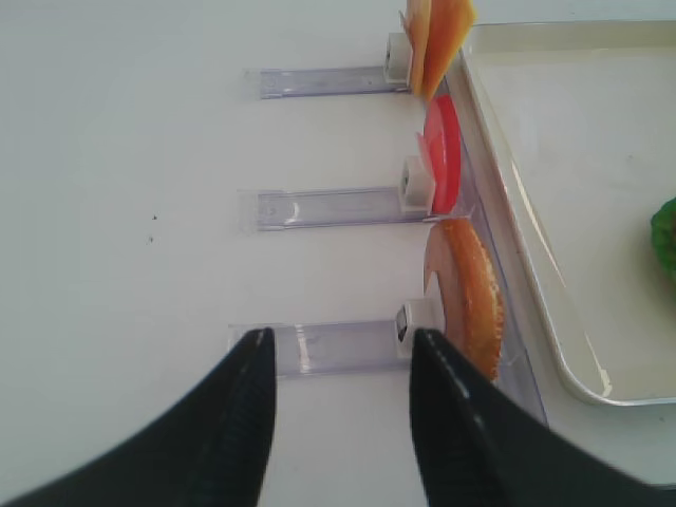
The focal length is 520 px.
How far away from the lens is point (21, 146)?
43.2 cm

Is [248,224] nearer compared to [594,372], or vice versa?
[594,372]

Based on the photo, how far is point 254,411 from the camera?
0.312 feet

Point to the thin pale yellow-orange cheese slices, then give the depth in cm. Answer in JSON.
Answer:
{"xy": [438, 32], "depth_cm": 42.3}

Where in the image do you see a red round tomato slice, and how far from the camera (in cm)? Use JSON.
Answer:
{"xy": [443, 153], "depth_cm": 33.7}

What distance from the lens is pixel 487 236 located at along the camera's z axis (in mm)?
379

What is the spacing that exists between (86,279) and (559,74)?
1.445 ft

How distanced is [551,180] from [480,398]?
1.202 feet

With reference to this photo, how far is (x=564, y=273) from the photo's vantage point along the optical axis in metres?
0.365

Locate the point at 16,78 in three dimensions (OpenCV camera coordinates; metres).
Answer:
(-0.299, -0.142, 0.484)

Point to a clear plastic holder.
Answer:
(318, 346)

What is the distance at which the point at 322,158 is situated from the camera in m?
0.426

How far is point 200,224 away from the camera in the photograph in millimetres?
385

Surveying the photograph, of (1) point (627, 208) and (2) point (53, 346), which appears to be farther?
(1) point (627, 208)

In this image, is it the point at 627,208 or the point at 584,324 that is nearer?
the point at 584,324

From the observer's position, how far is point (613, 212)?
1.298ft

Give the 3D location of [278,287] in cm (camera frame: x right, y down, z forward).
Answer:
(-4.2, 3.9, 35.4)

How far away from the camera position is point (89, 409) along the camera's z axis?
307 mm

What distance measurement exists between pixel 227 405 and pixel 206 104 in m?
0.419

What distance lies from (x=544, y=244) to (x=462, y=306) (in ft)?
0.523
